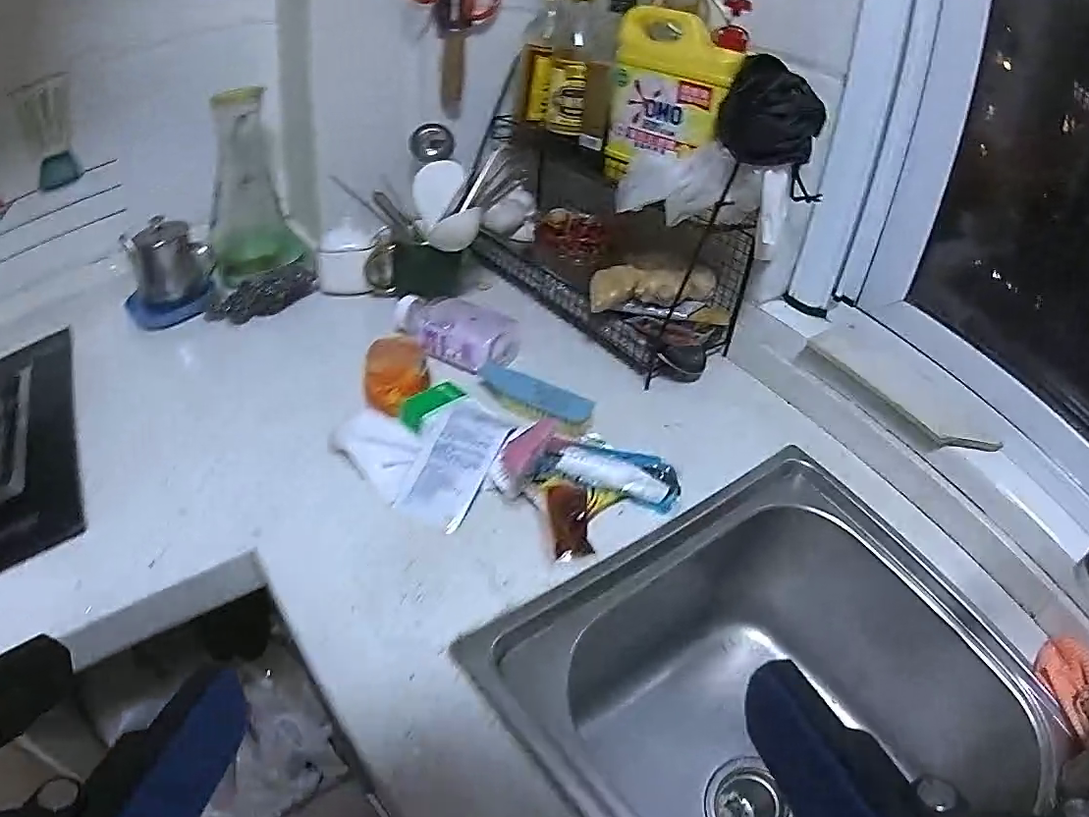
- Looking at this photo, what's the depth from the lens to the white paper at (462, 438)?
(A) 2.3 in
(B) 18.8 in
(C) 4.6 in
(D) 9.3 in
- B
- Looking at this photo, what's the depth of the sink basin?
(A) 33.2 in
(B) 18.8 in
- B
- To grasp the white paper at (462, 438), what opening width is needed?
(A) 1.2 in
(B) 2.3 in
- B
